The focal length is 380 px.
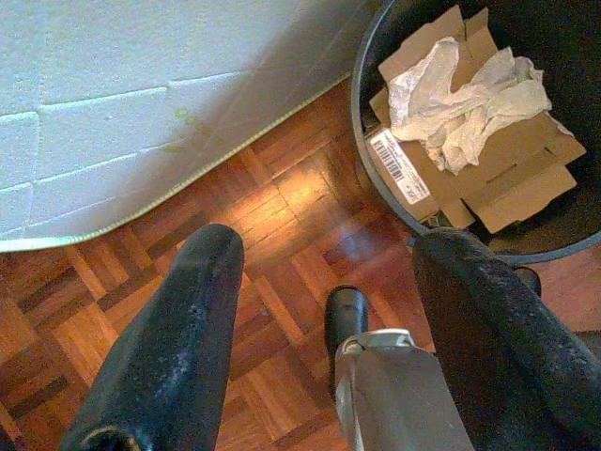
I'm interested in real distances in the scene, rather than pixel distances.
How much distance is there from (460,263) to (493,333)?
0.73 inches

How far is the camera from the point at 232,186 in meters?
0.640

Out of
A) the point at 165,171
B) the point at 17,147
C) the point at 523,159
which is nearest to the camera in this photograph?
the point at 17,147

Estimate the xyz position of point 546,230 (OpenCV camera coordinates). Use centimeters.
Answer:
(24.5, 0.4, 38.4)

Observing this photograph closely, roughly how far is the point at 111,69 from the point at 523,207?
16.12 inches

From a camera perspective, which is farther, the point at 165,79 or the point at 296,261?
the point at 296,261

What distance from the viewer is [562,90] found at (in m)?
0.430

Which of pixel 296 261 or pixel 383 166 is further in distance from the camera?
pixel 296 261

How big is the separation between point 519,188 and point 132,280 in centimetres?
58.3

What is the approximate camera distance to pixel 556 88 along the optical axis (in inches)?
17.09

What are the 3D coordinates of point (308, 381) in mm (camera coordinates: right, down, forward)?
(10, 255, 631)

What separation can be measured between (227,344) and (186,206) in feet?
1.920

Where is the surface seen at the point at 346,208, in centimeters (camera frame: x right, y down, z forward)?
(7.3, -3.1, 63.5)

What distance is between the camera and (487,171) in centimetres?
45.3

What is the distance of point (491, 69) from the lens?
44.1 cm

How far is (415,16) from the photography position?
39.5cm

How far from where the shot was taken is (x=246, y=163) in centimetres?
63.9

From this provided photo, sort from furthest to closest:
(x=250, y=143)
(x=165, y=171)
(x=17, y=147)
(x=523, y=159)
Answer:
(x=250, y=143) > (x=165, y=171) > (x=523, y=159) > (x=17, y=147)

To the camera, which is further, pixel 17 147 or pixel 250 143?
pixel 250 143

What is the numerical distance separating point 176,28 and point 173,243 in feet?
1.394

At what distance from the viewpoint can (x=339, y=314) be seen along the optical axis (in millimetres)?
591

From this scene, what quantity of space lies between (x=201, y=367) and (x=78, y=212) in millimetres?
488

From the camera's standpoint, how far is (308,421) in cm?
62.9
